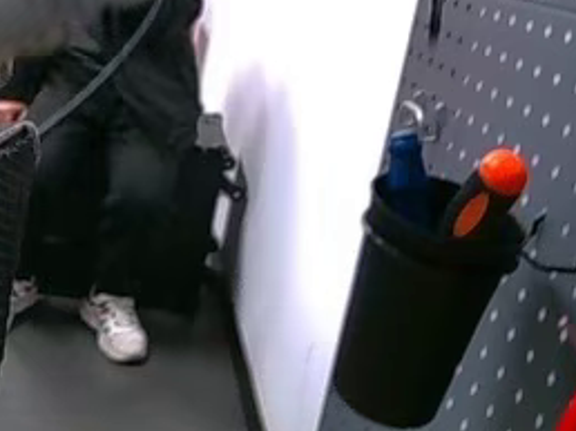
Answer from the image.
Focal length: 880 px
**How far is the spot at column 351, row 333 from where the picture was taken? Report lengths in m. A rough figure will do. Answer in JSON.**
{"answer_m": 0.48}

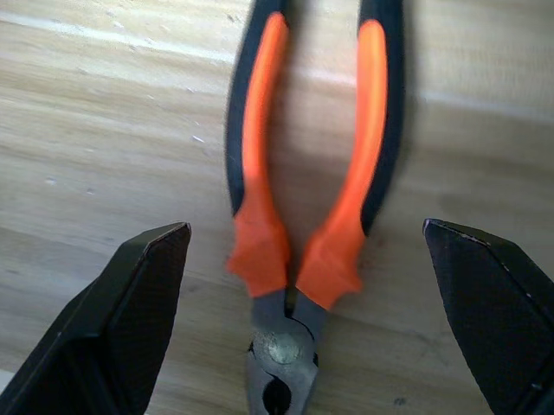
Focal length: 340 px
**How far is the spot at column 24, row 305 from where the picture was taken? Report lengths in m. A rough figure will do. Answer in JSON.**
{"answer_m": 0.14}

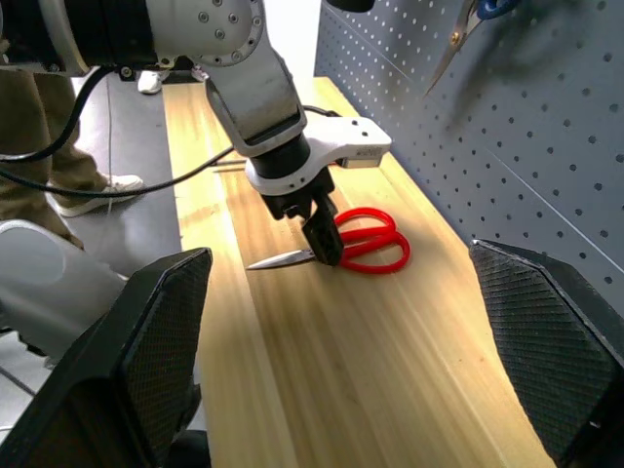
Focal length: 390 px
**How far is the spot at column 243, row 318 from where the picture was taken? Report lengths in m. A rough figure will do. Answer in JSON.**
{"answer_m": 0.33}

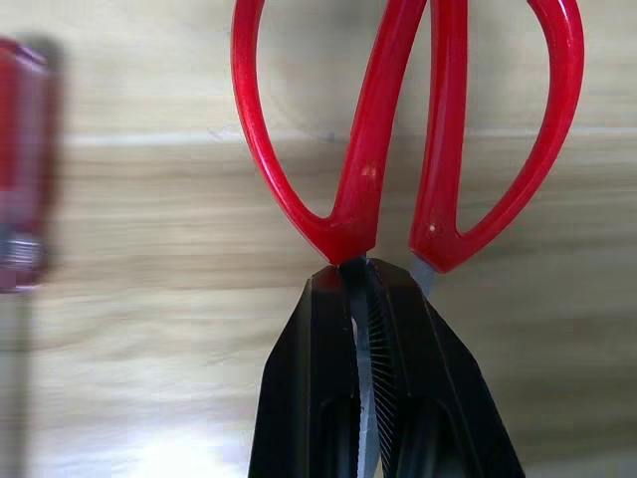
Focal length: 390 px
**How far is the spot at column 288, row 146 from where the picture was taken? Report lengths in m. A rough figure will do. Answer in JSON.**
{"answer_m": 0.16}

